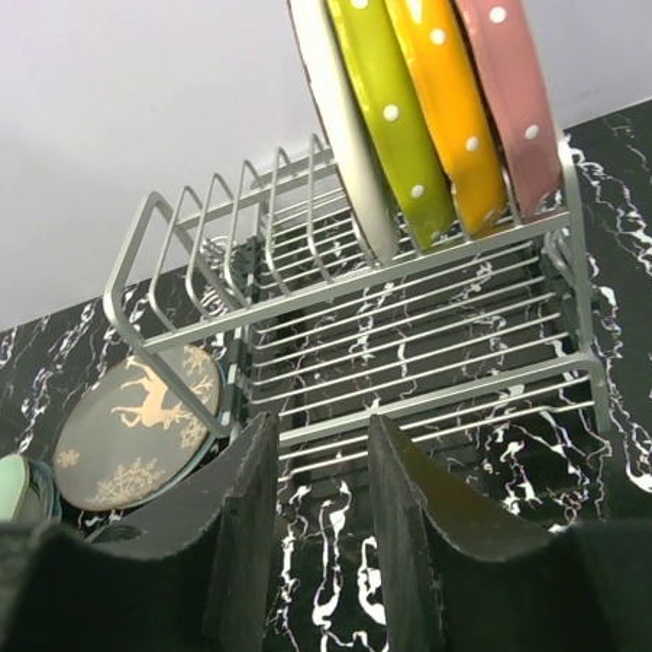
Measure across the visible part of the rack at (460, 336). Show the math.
Physical size ~ 30.6 cm
Edge pixels: (118, 333), (586, 264)
Size in pixels = sqrt((586 - 118)**2 + (333 - 264)**2) = 473 px
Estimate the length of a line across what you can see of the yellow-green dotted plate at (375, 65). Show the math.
Physical size ~ 2.5 cm
Edge pixels: (368, 127), (418, 110)
Size in pixels = sqrt((418 - 368)**2 + (127 - 110)**2) = 53 px
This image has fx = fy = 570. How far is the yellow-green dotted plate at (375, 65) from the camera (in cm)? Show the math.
Distance from the camera = focal length * physical size / size in pixels = 570 * 2.5 / 53 = 26.9 cm
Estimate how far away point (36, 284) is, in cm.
87.3
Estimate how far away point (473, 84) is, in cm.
25.5
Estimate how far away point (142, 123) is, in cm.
68.0
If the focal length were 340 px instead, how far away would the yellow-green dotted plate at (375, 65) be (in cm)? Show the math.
Distance from the camera = focal length * physical size / size in pixels = 340 * 2.5 / 53 = 16.0 cm
